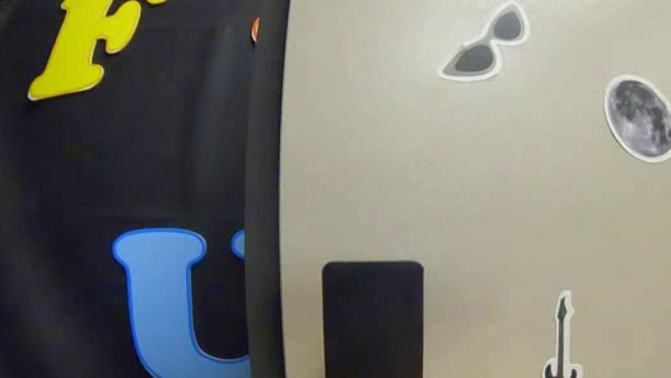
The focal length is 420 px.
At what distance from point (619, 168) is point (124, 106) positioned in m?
0.689

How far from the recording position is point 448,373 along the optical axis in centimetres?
14.0

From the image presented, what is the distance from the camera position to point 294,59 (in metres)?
0.173

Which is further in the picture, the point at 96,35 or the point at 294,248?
the point at 96,35

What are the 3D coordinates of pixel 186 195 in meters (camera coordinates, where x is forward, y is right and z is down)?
(0.600, -0.223, 0.005)

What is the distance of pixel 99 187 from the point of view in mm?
601

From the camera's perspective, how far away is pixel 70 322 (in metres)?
0.557

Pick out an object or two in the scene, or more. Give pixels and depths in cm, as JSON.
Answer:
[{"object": "black guitar", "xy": [560, 360], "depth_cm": 13.6}, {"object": "flat black upright handle", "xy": [374, 373], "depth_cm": 10.8}, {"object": "round grey moon", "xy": [642, 117], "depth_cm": 14.9}]

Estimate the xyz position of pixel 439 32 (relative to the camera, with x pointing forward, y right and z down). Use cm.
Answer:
(16.7, 4.3, -8.0)

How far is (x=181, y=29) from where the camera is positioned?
0.653 metres

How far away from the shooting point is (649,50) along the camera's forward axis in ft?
0.509

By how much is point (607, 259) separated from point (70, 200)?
714 mm

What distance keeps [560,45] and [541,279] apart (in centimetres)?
12.0

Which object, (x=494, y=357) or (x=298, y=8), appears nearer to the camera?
(x=494, y=357)

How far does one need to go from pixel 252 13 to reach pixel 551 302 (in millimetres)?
697

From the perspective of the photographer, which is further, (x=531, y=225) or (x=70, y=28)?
(x=70, y=28)

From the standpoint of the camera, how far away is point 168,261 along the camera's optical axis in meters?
0.579

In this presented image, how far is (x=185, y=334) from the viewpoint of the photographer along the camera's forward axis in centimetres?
55.9
